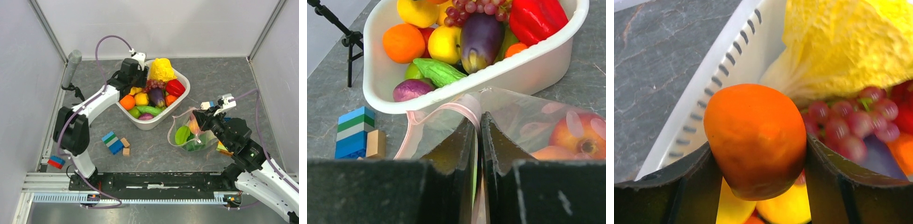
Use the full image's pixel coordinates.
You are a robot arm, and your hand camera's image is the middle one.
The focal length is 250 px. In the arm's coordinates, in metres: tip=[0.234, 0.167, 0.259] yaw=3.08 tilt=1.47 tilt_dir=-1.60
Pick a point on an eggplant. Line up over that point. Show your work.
Eggplant: pixel (480, 37)
Spot straight below the gripper: (477, 116)
Gap right in the picture: about -0.041 m
Gap up in the picture: about 0.206 m
Picture right, in the arm's axes = (cos(yaw), sin(yaw)) = (cos(3.08), sin(3.08)) = (-0.998, 0.062)
Picture up, in the arm's axes = (-sin(yaw), cos(yaw)) = (-0.062, -0.998)
Move = gap right * picture right + gap up * picture up = -0.041 * (-0.998, 0.062) + 0.206 * (-0.062, -0.998) = (0.028, -0.208) m
Goal = tip + move = (0.234, 0.167) + (0.028, -0.208) = (0.262, -0.041) m
Distance to move = sqrt(0.028^2 + (-0.208)^2) = 0.210 m
Lined up to begin with (within 0.02 m)? 0.210 >= 0.02, so no
